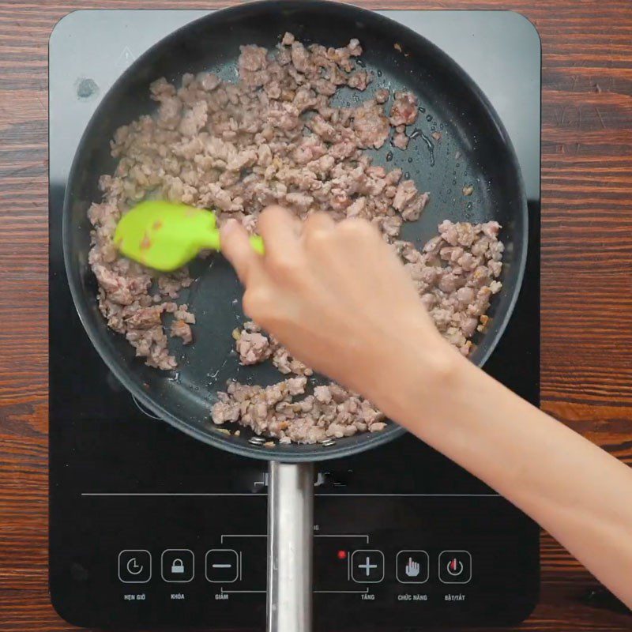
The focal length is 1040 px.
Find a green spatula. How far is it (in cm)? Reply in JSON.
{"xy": [169, 235], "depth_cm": 57.0}
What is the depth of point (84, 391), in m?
0.588
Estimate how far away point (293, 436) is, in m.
0.587
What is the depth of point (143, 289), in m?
0.588
